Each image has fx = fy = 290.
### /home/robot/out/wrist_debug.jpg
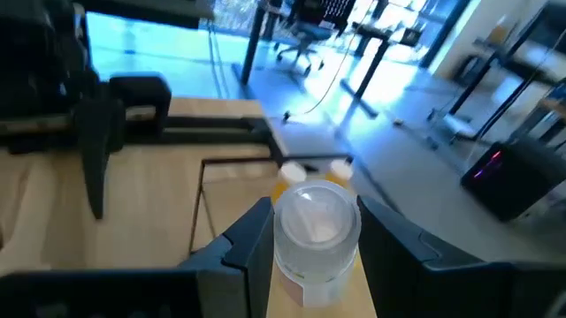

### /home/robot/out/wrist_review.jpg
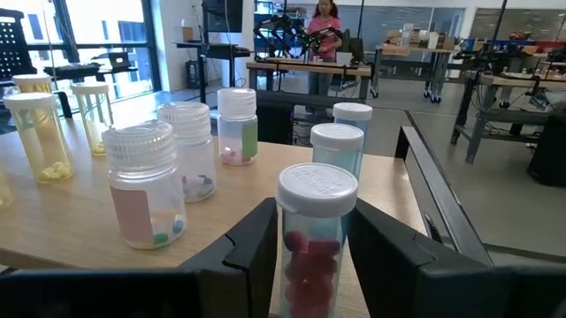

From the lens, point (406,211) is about 0.2m away.
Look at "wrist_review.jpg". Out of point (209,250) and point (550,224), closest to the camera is point (209,250).
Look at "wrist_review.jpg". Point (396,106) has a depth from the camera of 4.7m.
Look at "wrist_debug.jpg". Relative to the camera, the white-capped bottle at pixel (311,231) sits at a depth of 0.1m.
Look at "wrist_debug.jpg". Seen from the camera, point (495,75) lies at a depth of 4.2m.
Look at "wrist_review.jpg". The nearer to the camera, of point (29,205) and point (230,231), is point (230,231).
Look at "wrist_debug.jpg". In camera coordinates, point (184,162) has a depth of 0.5m.
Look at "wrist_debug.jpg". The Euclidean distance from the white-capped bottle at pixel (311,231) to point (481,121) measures 4.1m.
